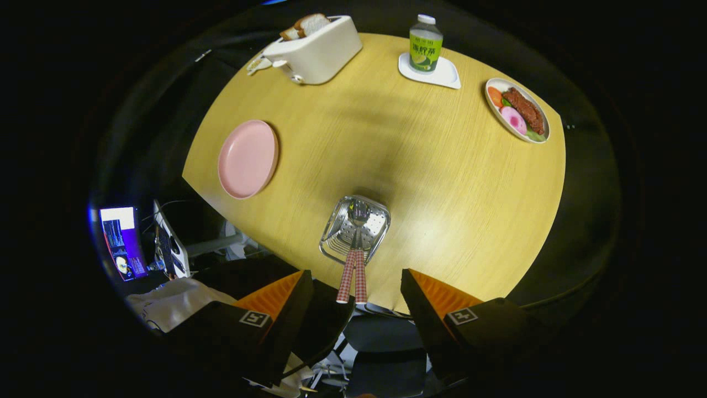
1. Point to a pink plate.
(246, 159)
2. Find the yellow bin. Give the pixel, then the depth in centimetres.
not in this picture
3. What's the z-distance of pixel (302, 277) from the camera (centimetres)?
13.0
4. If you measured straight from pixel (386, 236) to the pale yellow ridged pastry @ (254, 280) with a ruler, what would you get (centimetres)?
not in this picture
5. From this vantage point, how far off is pixel (251, 103) (centimetres)?
37.0
